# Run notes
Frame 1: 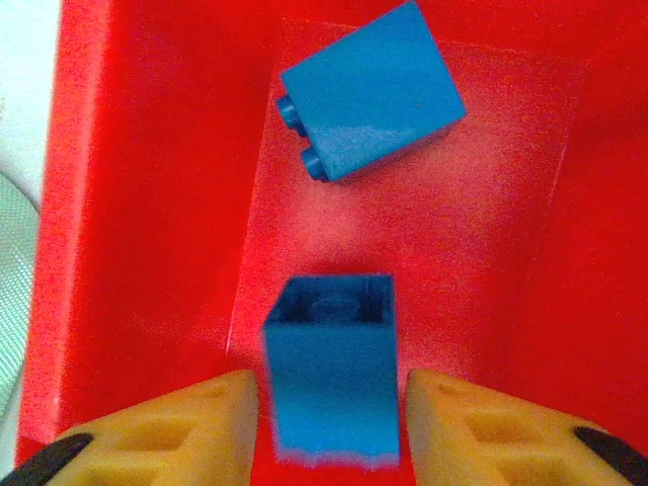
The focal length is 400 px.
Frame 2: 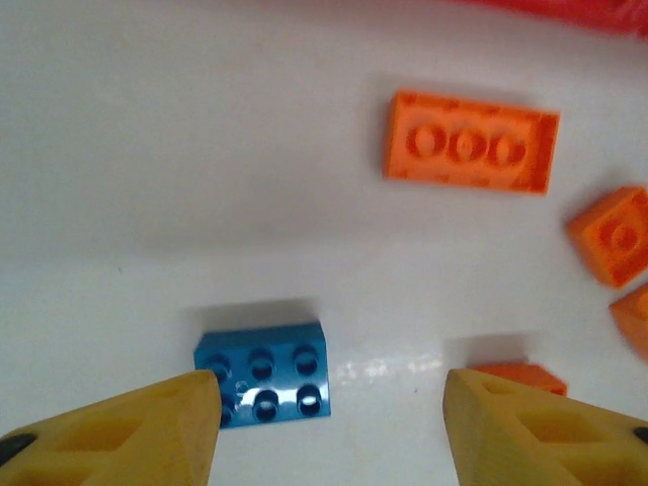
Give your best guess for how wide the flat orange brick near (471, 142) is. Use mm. 31 mm
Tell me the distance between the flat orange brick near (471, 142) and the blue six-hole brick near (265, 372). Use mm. 116 mm
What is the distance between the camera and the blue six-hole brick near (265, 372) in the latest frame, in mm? 145 mm
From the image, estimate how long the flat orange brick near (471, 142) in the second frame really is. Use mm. 65 mm
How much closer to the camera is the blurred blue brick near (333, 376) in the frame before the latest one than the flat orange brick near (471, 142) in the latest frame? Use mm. 57 mm
